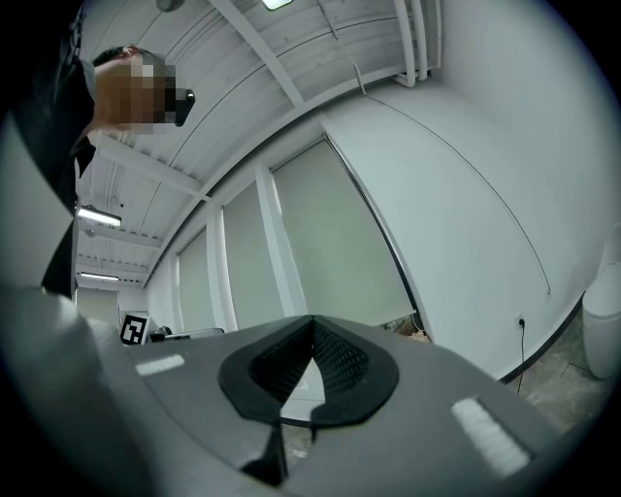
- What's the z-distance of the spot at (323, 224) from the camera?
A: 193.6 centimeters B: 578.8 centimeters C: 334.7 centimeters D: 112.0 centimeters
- D
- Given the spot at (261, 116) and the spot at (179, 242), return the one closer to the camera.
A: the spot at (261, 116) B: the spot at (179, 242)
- A
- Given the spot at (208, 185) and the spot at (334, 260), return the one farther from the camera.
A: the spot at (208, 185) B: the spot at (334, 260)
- A
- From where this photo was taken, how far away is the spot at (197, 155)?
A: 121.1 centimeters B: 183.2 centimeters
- A
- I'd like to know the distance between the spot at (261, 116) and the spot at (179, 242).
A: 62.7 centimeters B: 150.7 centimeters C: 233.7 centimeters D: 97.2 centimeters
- C
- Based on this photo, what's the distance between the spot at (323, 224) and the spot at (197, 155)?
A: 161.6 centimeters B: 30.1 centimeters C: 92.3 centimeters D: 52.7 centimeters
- A
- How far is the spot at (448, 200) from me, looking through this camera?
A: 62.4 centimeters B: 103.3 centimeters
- A
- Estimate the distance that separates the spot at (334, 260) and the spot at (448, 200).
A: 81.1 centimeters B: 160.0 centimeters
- A
